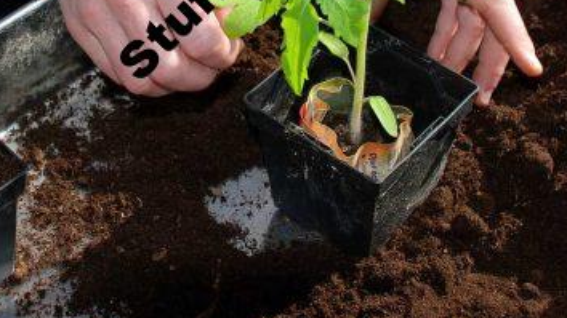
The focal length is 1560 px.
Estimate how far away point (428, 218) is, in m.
0.900
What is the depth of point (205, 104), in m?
0.974
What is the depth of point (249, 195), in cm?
92.5
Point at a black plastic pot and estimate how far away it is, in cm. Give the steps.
Location: (341, 182)
Opposite edges: (276, 203), (460, 75)
Span in pixels = sqrt((460 - 276)^2 + (203 - 75)^2) = 224 px
Actual span: about 12.7 cm
Distance from the camera = focal length * actual span / span in pixels = 1560 * 12.7 / 224 = 88.4 cm
